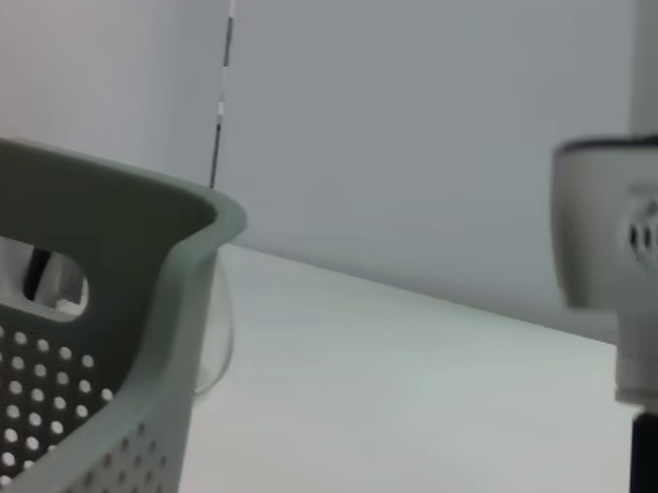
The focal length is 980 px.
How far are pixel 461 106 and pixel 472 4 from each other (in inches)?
3.33

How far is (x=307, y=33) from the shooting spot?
85.0cm

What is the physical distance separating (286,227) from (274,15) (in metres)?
0.19

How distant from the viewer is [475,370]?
2.359 feet

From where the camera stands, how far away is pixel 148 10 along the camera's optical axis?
0.73 metres

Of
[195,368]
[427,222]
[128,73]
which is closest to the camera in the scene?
[195,368]

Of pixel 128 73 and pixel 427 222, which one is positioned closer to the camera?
pixel 128 73

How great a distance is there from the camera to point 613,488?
0.58m

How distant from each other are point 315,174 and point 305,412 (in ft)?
1.04

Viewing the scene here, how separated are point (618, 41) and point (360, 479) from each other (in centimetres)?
43.7

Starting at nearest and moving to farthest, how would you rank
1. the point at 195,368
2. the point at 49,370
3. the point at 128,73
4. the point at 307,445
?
the point at 195,368, the point at 49,370, the point at 307,445, the point at 128,73

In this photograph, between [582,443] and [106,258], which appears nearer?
[106,258]

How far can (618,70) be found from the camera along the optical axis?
79.6 centimetres

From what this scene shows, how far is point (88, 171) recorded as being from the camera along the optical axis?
355 mm

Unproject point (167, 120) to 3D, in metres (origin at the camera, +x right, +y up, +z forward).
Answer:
(-0.130, 0.102, 0.800)

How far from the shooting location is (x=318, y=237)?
0.90m

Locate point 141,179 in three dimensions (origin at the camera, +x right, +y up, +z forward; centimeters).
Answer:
(-6.5, 2.4, 34.6)

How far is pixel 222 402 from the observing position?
0.61m

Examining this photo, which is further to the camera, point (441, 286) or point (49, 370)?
point (441, 286)

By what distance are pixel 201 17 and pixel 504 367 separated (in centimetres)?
37.4

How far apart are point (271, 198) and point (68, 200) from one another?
0.54 metres

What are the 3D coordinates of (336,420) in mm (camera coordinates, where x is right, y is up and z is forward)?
(5, -107, 610)

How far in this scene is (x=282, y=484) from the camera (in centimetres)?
53.3
